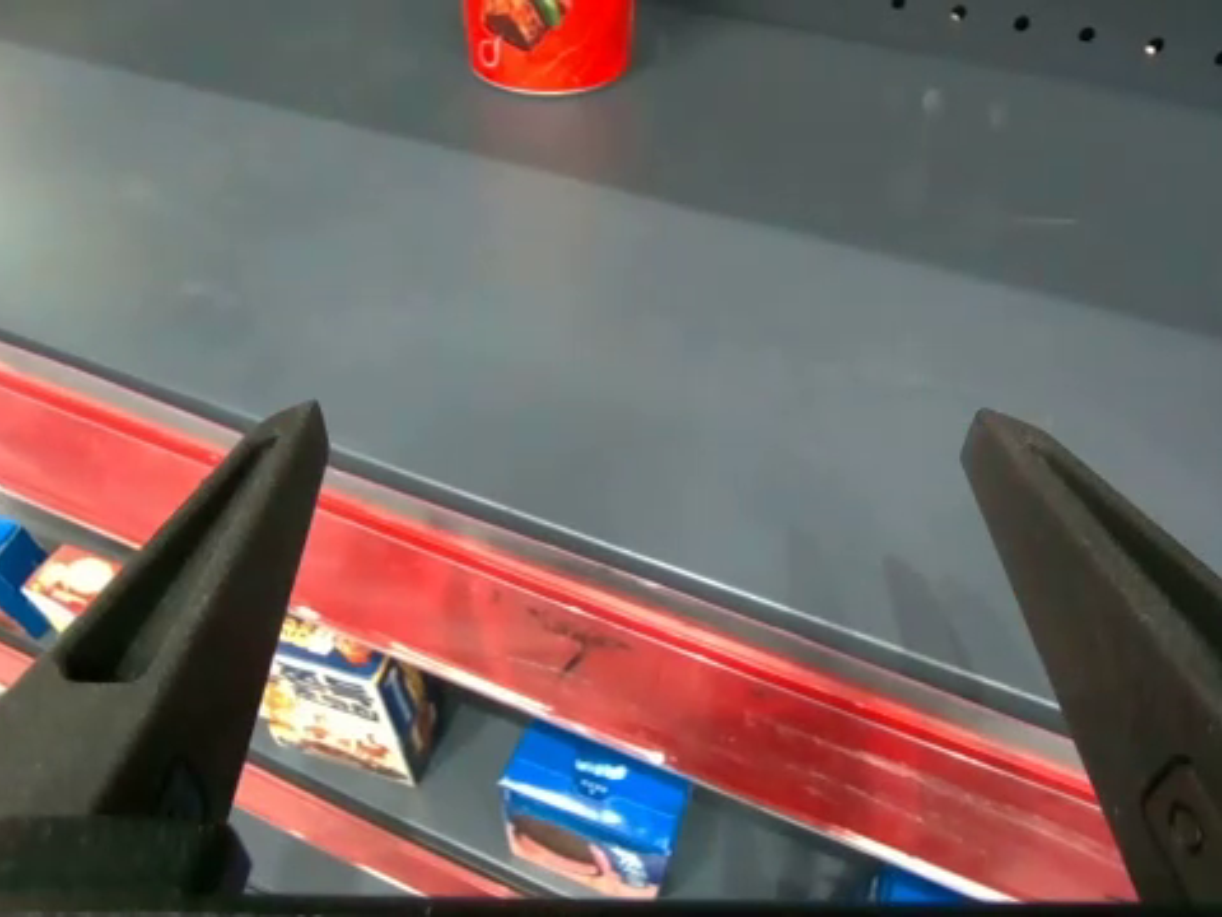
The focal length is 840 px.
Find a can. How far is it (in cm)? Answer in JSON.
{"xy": [548, 42], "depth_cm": 28.5}
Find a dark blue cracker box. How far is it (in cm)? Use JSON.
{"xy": [591, 803], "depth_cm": 39.6}
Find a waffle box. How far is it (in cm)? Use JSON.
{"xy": [350, 711], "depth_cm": 44.1}
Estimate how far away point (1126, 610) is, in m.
0.086
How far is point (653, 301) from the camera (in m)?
0.223
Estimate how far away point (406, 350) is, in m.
0.212
